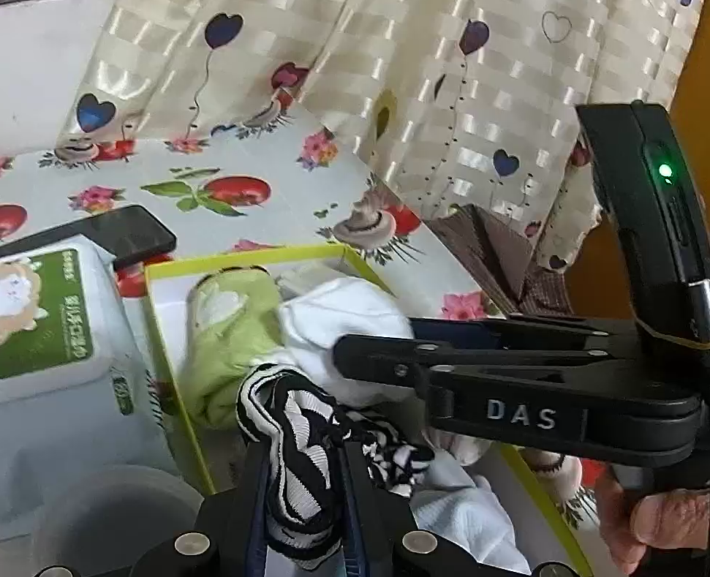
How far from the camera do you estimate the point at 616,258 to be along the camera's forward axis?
842 millimetres

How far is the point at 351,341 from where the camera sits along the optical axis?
0.183m

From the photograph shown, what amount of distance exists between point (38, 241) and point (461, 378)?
330mm

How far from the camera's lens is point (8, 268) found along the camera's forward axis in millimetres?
182

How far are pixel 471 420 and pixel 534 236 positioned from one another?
2.674 ft

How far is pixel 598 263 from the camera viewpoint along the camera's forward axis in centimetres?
87.5

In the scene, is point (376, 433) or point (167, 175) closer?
point (376, 433)

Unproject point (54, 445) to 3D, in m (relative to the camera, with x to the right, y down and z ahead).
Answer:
(-0.116, 0.059, 0.138)

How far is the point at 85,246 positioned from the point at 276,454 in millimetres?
178

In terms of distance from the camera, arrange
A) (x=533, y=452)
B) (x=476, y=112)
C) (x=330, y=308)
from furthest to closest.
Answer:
1. (x=476, y=112)
2. (x=533, y=452)
3. (x=330, y=308)

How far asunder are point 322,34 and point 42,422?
498mm

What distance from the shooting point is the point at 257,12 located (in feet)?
1.345

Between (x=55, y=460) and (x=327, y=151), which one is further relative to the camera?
(x=327, y=151)

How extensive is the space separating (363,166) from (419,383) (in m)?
0.320

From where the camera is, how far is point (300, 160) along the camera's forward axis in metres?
0.482

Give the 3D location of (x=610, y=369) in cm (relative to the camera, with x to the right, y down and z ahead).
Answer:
(7.7, 2.1, 11.7)

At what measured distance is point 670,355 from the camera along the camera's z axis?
0.357ft

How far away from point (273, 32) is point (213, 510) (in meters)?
0.496

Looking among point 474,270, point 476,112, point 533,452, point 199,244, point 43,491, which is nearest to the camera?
point 43,491

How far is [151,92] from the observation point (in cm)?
43.4

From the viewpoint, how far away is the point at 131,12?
0.372m

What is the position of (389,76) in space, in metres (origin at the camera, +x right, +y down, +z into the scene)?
(0.054, -0.295, 0.576)

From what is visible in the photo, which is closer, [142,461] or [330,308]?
[142,461]
